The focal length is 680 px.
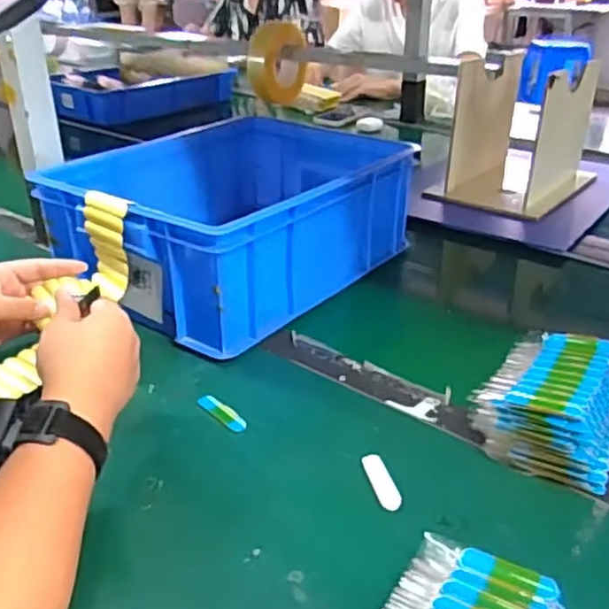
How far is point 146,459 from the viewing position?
1.866 ft

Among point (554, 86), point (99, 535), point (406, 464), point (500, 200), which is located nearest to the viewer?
point (99, 535)

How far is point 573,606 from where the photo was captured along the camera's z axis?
445 mm

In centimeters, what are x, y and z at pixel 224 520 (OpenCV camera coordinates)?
(-6.1, 16.4, 51.4)

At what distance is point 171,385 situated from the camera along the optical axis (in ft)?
2.192

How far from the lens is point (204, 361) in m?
0.703

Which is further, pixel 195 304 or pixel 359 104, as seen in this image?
pixel 359 104

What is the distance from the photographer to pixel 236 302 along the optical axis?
695 millimetres

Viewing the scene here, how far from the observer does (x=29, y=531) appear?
428 millimetres

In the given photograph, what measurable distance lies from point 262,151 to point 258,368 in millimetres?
471

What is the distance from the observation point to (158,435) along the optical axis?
594 mm

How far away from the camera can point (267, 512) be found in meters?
0.521

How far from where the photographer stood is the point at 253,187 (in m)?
1.077

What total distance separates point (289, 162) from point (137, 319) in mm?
414

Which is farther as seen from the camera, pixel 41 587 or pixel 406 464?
pixel 406 464

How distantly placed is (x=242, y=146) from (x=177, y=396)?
20.20 inches

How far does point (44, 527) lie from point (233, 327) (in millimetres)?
304

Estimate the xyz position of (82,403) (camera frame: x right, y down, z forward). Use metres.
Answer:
(-0.162, 0.072, 0.500)

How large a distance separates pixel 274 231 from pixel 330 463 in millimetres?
253

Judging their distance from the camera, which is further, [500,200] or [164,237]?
[500,200]

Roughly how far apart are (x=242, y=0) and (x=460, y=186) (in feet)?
6.088

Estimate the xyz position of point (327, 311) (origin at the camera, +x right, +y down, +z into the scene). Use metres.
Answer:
(0.030, 0.009, 0.869)

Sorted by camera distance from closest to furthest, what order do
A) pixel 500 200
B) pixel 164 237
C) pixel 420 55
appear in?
1. pixel 164 237
2. pixel 500 200
3. pixel 420 55
